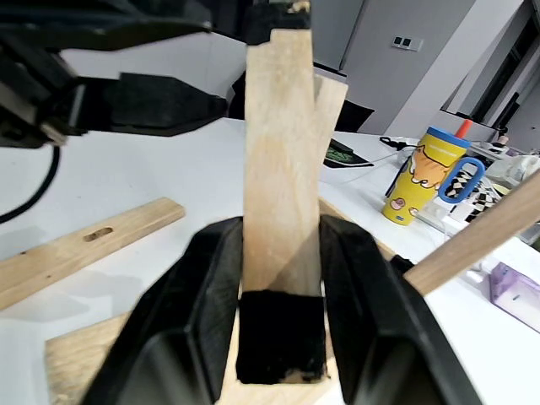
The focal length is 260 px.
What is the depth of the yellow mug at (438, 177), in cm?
50.4
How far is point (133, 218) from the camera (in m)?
0.309
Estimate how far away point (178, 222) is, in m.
0.354
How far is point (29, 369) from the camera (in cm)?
17.8
